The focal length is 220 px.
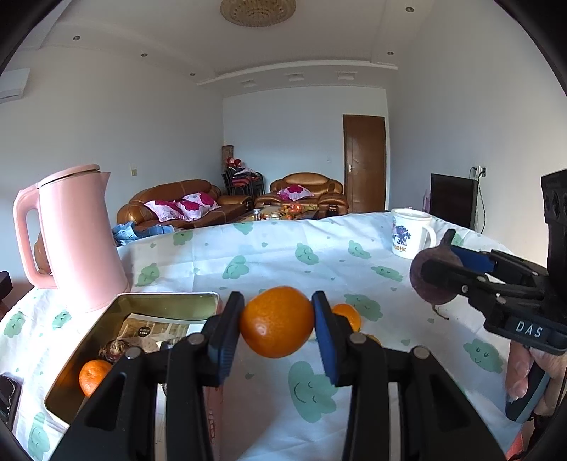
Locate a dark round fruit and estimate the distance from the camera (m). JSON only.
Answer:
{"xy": [114, 349], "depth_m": 0.157}

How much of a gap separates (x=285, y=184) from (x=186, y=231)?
3751 mm

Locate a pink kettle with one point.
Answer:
[76, 238]

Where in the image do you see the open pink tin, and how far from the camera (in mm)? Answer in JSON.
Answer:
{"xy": [170, 300], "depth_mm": 239}

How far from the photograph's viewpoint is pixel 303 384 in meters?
0.168

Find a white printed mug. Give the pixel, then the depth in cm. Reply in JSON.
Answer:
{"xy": [411, 232], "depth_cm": 39.2}

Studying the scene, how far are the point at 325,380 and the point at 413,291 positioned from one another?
0.717 ft

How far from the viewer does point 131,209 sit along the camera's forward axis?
208.7 cm

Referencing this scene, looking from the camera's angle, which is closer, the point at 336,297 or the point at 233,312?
the point at 233,312

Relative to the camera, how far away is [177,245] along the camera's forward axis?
409 mm

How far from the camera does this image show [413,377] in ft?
0.172

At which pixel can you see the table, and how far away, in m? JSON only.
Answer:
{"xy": [248, 262], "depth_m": 0.411}

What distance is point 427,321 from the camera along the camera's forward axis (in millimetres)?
222

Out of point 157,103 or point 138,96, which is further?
point 157,103

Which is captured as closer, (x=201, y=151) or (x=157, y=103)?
(x=157, y=103)

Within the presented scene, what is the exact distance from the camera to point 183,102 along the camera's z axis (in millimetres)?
2979

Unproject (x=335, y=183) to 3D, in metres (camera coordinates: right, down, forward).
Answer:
(1.063, -1.091, 3.808)

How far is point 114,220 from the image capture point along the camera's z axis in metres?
2.101

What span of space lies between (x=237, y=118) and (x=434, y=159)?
3.975 meters

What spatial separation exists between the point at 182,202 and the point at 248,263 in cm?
256.2

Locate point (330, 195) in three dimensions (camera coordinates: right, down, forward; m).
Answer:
(0.915, -0.814, 3.591)

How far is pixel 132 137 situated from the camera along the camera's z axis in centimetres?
217.0
